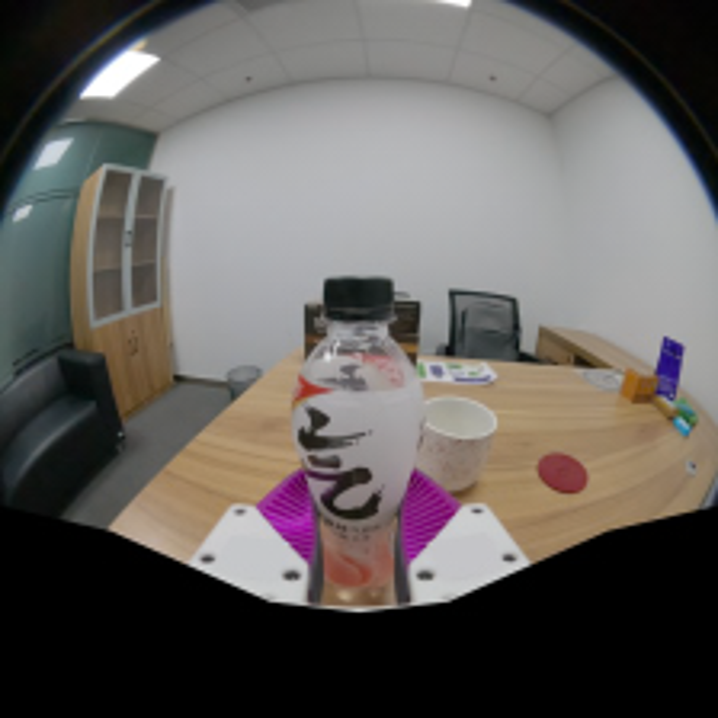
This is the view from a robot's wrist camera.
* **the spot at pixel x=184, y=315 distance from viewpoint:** 1.99 m
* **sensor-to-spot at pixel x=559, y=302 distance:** 1.66 m
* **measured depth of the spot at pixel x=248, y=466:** 0.32 m
